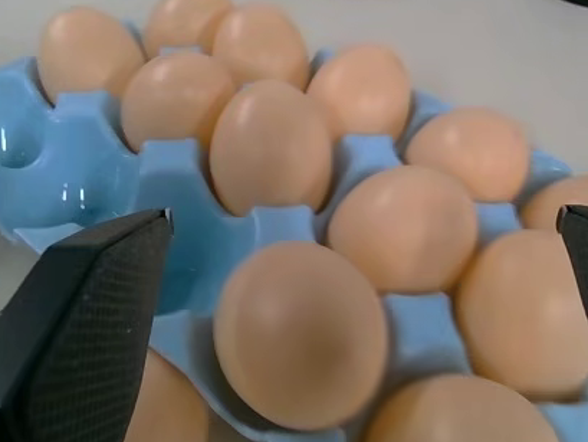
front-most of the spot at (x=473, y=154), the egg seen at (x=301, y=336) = the egg seen at (x=301, y=336)
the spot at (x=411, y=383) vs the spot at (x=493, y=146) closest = the spot at (x=411, y=383)
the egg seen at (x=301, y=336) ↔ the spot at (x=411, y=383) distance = 30 mm
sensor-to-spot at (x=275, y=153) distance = 180 mm
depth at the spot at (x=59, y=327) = 65 mm
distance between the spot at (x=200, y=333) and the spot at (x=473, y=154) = 104 mm
